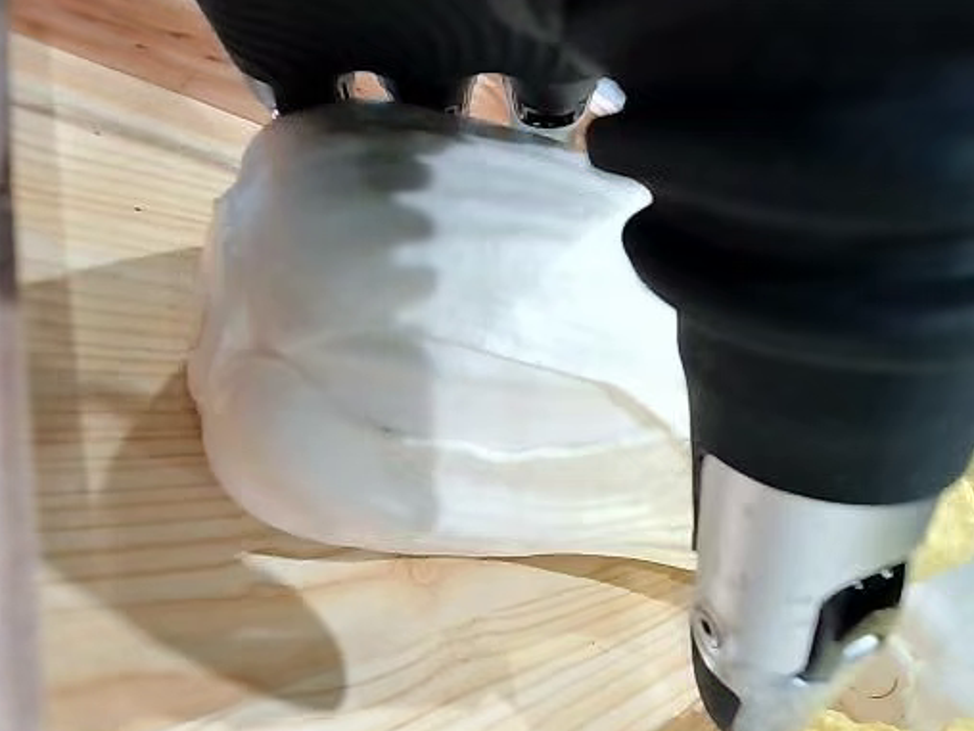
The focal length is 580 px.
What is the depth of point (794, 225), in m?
0.05
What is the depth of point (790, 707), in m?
0.10
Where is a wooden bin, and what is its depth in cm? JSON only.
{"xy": [250, 682], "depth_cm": 15.1}
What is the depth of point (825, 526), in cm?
7.7
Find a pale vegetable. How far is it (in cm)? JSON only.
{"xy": [434, 365], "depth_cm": 11.8}
